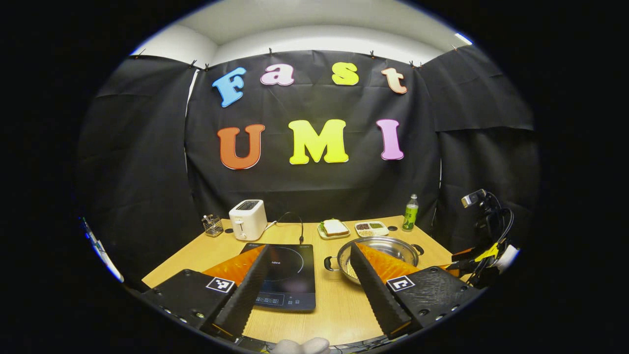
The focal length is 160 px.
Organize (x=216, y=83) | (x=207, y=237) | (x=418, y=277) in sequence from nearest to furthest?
(x=418, y=277), (x=207, y=237), (x=216, y=83)

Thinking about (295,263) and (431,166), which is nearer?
(295,263)

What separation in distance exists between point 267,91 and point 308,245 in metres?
0.967

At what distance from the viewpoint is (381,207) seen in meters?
0.907

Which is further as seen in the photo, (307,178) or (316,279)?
(307,178)

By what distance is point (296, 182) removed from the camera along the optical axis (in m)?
0.868

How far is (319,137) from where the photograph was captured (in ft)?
2.806

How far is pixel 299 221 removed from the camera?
84.6 cm

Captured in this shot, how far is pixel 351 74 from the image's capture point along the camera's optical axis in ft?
2.632

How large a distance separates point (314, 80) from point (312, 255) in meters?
1.042

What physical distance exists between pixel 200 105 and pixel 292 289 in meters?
1.194

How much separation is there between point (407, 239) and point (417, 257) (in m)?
0.207

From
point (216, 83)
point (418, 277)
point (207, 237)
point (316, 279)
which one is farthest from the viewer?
point (216, 83)

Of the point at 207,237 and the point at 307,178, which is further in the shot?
the point at 307,178

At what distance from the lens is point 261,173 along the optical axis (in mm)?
846

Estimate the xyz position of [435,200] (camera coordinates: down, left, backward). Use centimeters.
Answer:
(16.5, -85.0, -84.5)

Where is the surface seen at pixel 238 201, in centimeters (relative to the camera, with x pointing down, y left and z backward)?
(14.2, 43.8, -83.5)

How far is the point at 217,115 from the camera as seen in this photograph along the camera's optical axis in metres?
0.768

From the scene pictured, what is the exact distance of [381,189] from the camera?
2.925 feet

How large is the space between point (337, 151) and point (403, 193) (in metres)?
0.519

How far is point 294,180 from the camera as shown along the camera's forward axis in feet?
2.841

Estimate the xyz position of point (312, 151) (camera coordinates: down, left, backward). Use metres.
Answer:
(-0.182, 0.008, -0.864)

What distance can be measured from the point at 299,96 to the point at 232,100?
0.430m
